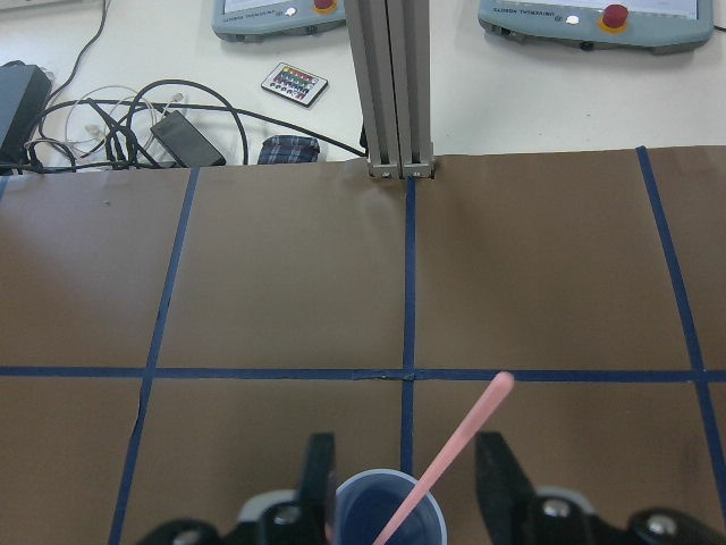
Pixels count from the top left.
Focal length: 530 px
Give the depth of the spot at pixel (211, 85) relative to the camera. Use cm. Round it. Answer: Depth: 76 centimeters.
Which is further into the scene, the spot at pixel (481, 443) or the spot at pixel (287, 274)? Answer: Looks like the spot at pixel (287, 274).
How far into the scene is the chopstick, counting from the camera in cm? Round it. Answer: 22 centimeters.
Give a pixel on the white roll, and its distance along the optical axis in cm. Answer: I can't find the white roll in this picture.
